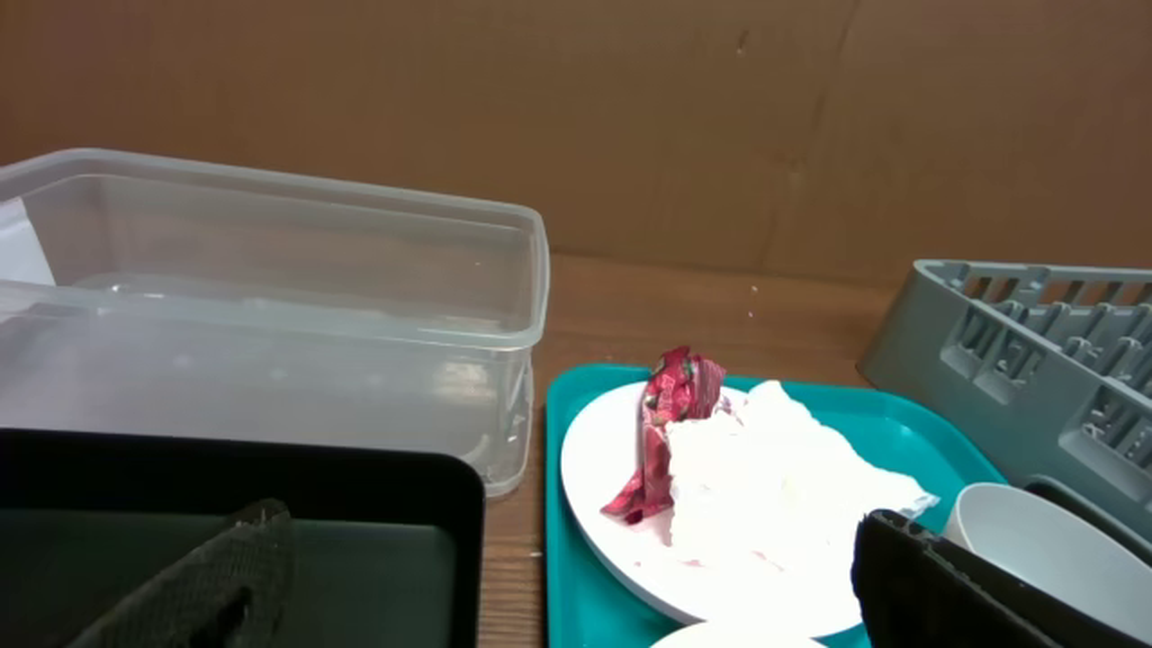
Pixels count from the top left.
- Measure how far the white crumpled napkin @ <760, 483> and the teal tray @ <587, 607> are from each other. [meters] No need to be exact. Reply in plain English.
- Roughly 0.13 meters.
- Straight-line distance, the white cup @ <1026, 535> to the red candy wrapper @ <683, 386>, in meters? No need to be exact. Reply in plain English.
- That's roughly 0.20 meters.
